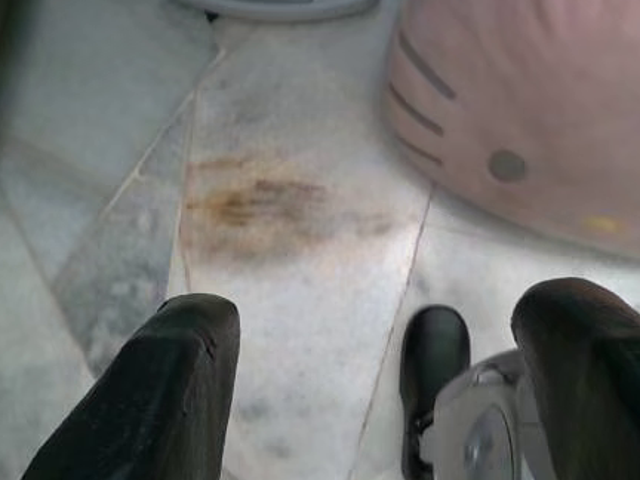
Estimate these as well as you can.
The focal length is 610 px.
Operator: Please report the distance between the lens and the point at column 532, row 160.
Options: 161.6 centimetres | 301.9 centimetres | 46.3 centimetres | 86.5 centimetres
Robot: 46.3 centimetres
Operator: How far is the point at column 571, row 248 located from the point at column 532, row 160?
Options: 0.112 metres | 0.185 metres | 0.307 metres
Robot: 0.185 metres
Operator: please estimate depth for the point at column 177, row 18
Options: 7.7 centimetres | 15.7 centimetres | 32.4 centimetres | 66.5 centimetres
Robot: 66.5 centimetres
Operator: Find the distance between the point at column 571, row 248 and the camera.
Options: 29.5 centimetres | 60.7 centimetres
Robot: 60.7 centimetres
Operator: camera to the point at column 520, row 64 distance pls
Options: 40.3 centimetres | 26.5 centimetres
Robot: 40.3 centimetres
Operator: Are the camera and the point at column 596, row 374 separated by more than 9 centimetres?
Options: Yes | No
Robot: No
